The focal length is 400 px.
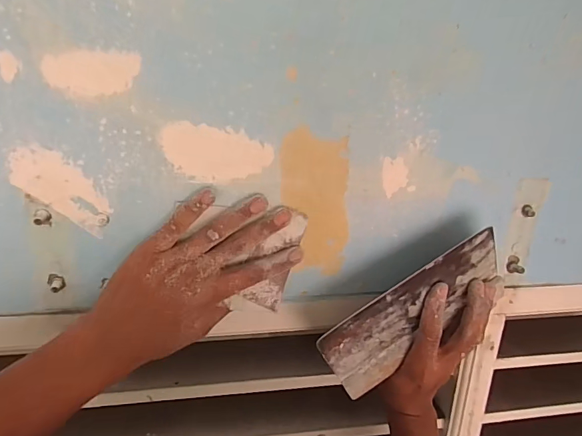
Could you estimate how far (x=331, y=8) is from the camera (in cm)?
32.4

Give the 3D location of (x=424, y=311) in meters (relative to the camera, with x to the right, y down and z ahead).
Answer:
(0.128, 0.090, 0.384)

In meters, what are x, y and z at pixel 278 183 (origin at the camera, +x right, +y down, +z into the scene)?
(-0.011, -0.032, 0.365)

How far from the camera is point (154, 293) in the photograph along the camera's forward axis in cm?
33.5

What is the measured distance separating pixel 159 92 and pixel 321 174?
0.155 m

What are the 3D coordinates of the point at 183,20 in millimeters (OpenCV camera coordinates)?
(-84, -154, 310)

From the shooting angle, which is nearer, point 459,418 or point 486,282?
point 486,282

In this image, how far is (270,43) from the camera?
1.068 feet

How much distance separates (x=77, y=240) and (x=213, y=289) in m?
0.127

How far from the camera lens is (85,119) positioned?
0.321m

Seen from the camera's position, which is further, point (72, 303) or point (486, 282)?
point (486, 282)

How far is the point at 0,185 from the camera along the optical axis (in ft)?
1.068

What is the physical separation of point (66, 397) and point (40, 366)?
3.1 centimetres

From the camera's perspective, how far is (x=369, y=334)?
14.96 inches

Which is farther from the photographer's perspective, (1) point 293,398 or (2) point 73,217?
(1) point 293,398

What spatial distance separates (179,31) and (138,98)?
6.2cm

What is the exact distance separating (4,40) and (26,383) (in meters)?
0.252

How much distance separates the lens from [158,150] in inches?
13.26

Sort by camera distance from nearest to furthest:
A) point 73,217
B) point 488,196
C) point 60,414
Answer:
point 60,414 < point 73,217 < point 488,196

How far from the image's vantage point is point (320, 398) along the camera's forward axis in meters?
0.515

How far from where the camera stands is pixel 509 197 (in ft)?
1.334

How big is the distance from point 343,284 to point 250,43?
24.1 centimetres

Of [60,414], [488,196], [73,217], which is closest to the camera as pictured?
[60,414]
